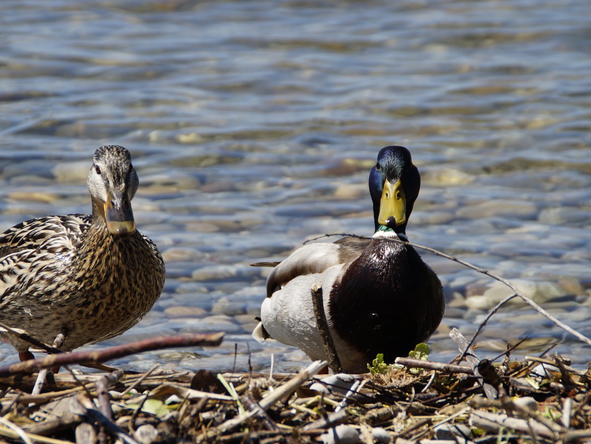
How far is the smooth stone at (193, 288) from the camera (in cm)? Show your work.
Edge pixels: (175, 290), (208, 289)
Physical size ≈ 26.5 cm
Size in the image = √((208 - 175)² + (290 - 289)²) = 33 px
Focal length ≈ 1700 px
Distance = focal length · physical size / size in the image = 1700 · 26.5 / 33 = 1365.2 cm
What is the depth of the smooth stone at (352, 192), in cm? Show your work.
Edge pixels: (334, 191), (367, 191)
Physical size ≈ 34.7 cm
Size in the image = 367 - 334 = 33 px
Distance = focal length · physical size / size in the image = 1700 · 34.7 / 33 = 1787.6 cm
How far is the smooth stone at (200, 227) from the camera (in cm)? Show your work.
Edge pixels: (185, 226), (219, 228)
Physical size ≈ 32.0 cm
Size in the image = √((219 - 185)² + (228 - 226)²) = 34 px
Distance = focal length · physical size / size in the image = 1700 · 32.0 / 34 = 1600.0 cm
